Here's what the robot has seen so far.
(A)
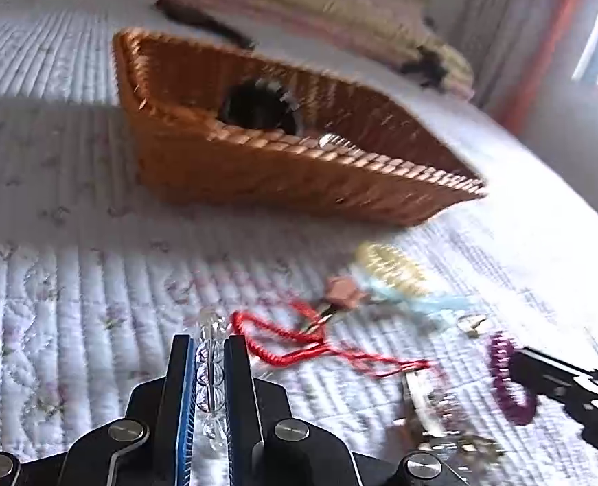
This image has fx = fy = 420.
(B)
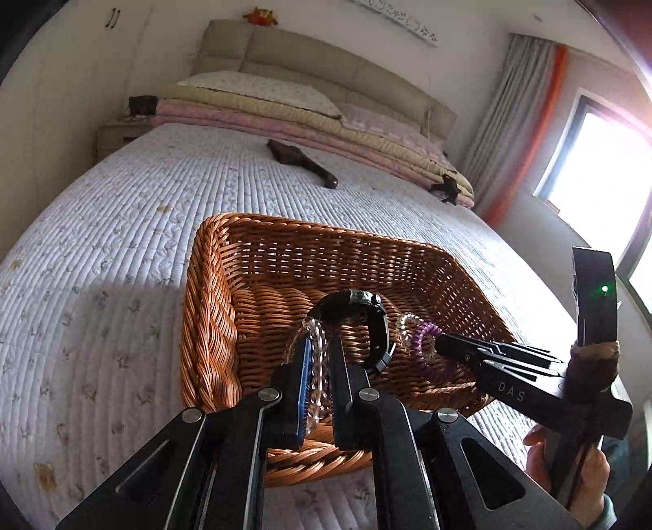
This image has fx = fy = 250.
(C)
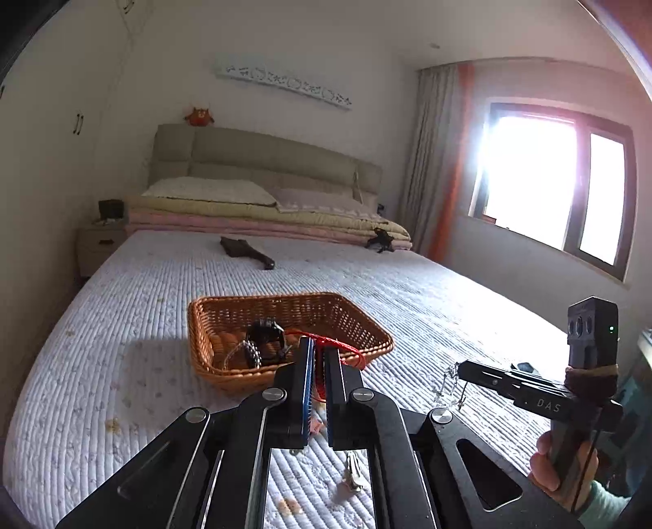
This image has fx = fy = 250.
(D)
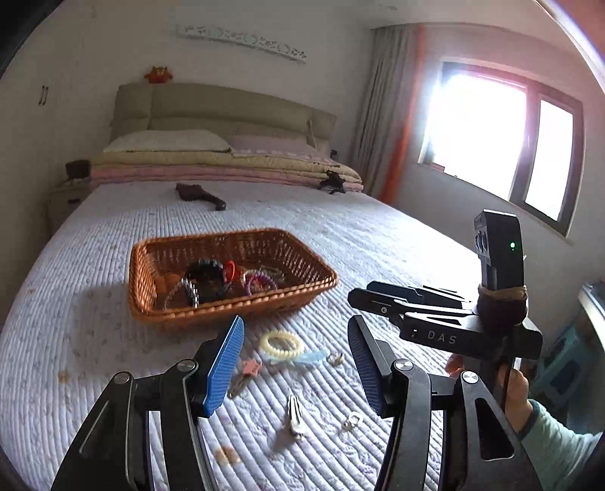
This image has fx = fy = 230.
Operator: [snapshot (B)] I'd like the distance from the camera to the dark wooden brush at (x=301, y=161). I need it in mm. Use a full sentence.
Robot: The camera's distance to the dark wooden brush at (x=301, y=161) comes out to 619 mm.
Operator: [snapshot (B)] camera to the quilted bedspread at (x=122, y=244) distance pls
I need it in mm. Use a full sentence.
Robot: The camera's distance to the quilted bedspread at (x=122, y=244) comes out to 202 mm.
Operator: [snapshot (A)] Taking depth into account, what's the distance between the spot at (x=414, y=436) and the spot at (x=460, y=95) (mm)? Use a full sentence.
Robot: In the real scene, the spot at (x=414, y=436) and the spot at (x=460, y=95) are separated by 1650 mm, point to point.
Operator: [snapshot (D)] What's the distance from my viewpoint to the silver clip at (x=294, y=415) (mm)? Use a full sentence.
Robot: As far as I can tell, the silver clip at (x=294, y=415) is 200 mm from the camera.
